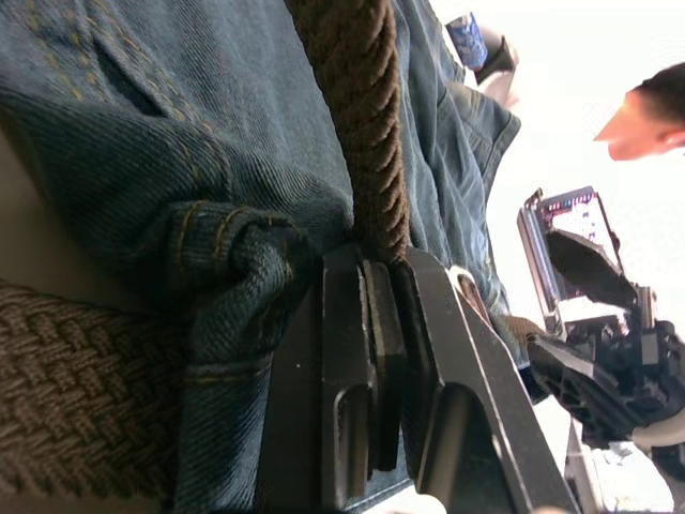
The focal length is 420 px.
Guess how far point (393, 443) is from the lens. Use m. approximately 0.066 meters
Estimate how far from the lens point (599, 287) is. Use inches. approximately 10.0 inches
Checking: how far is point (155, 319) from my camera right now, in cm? approximately 8.4 centimeters
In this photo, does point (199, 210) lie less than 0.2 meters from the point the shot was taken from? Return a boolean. true
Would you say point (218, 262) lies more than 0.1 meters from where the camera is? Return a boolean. false
